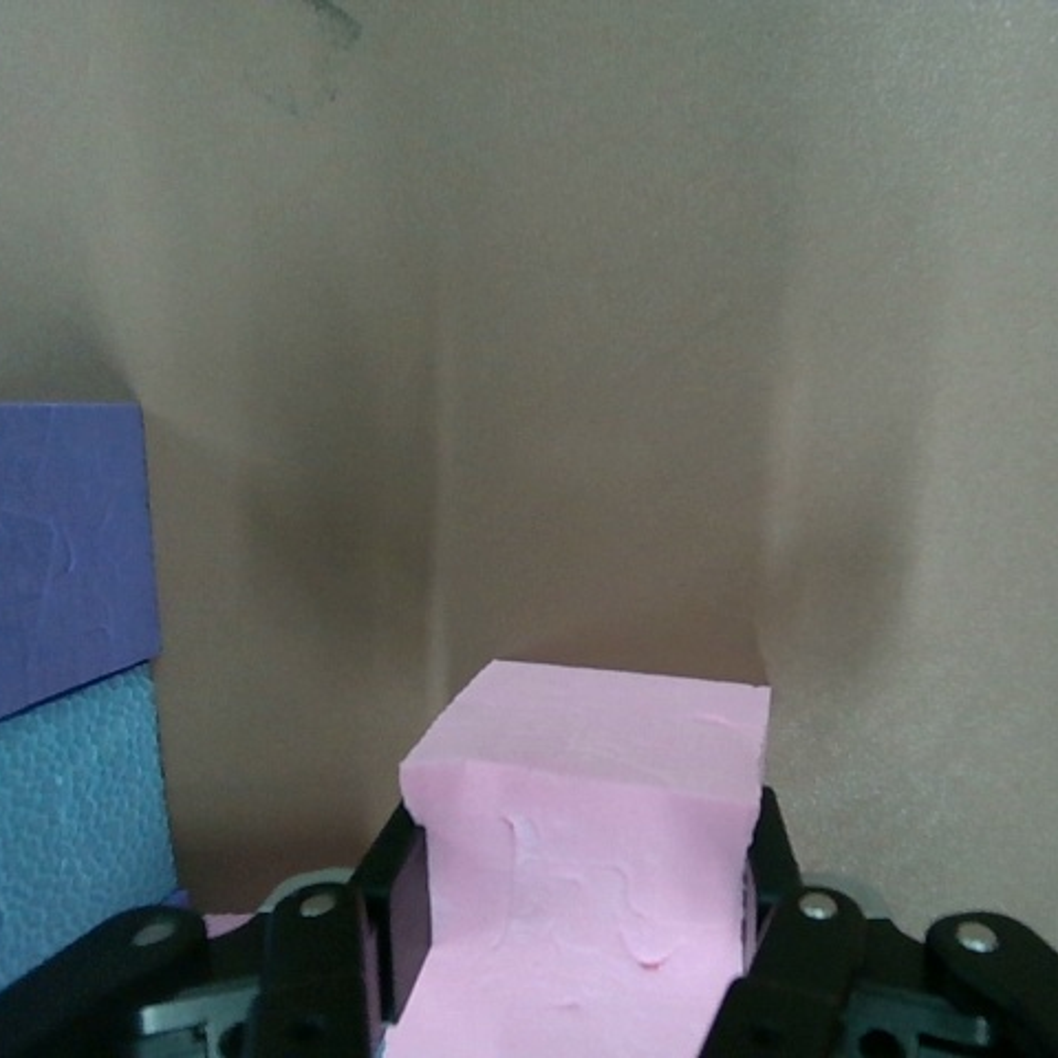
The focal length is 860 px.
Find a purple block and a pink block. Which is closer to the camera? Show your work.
Purple block: at (42, 530), depth ≈ 17.1 cm
Pink block: at (585, 803), depth ≈ 13.5 cm
Comparison: 13.5 < 17.1
Answer: pink block
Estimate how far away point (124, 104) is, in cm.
18.7
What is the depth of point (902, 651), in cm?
18.0
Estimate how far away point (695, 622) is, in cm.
18.5
